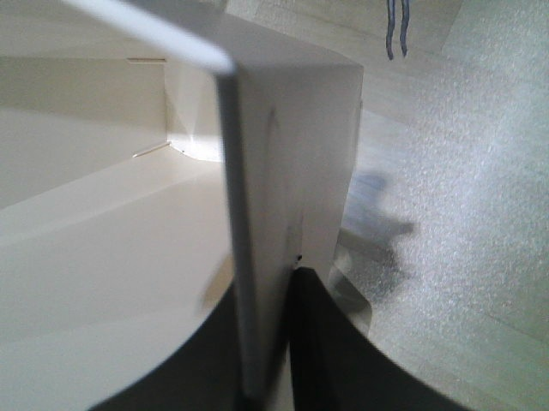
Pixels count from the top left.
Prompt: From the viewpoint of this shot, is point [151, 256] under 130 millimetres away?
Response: no

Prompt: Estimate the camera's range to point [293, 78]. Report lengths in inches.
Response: roughly 3.5 inches

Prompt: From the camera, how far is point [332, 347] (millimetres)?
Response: roughly 79 millimetres

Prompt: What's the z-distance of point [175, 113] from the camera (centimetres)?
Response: roughly 54.0 centimetres

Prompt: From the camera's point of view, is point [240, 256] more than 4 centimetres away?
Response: yes

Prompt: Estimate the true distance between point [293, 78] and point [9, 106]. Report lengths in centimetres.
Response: roughly 36.9 centimetres

